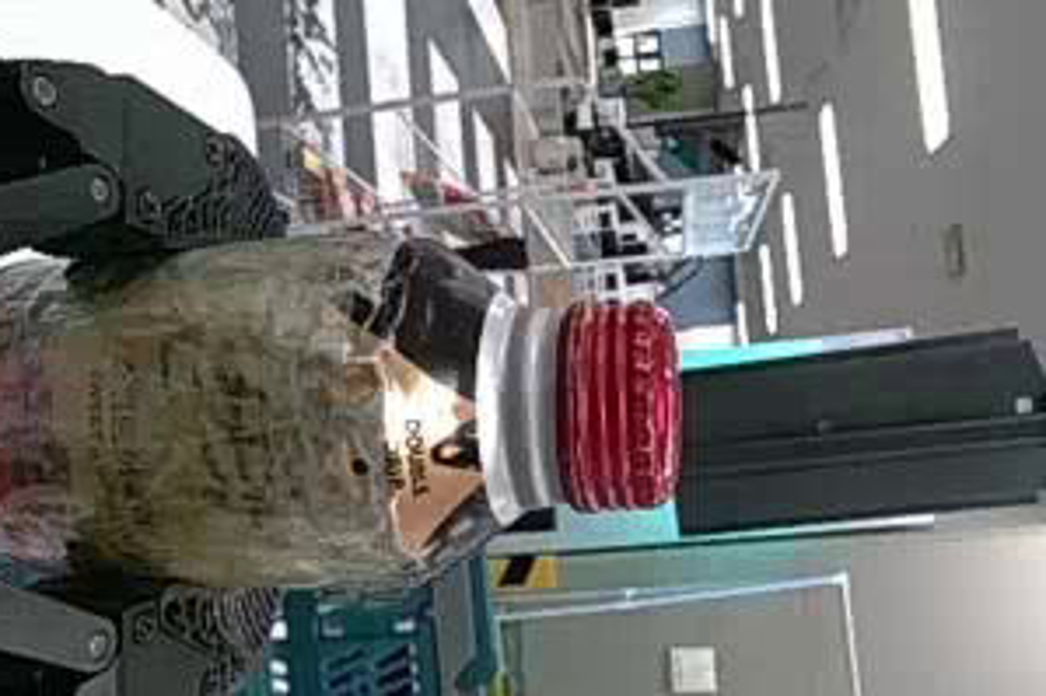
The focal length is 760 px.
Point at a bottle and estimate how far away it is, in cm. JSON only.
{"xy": [285, 410], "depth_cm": 12.0}
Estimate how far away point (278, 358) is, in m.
0.121
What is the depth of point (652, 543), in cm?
225.8
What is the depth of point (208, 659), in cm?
14.4
